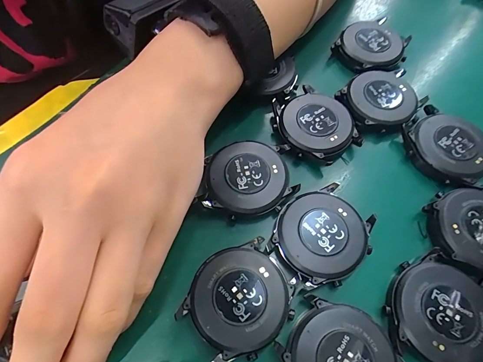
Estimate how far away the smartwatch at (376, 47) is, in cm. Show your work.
Edges: (332, 44), (408, 44)
True size: about 5.4 cm
Apparent size = 408 - 332 = 76 px
Focal length: about 300 px
Depth = focal length * true size / apparent size = 300 * 5.4 / 76 = 21.3 cm
